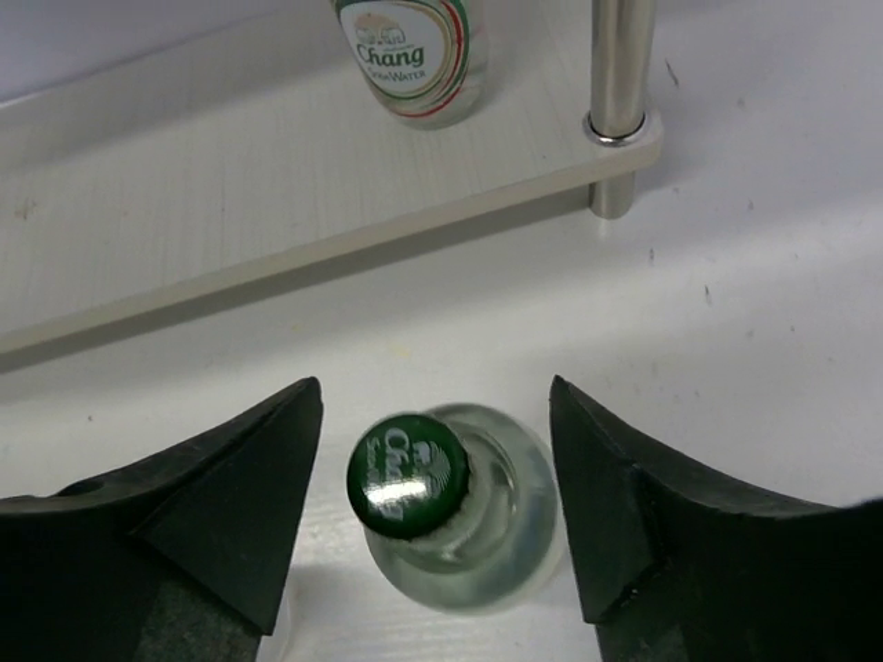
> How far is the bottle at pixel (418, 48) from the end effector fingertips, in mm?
The distance separating the bottle at pixel (418, 48) from the fingertips is 167 mm.
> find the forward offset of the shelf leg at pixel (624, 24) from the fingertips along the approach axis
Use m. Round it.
Counting only the direction the gripper points, the shelf leg at pixel (624, 24) is ahead of the jaw tips by 0.14 m.
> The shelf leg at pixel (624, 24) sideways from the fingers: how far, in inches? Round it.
Relative to the jaws, the side-to-side position of the shelf leg at pixel (624, 24) is 3 in right.
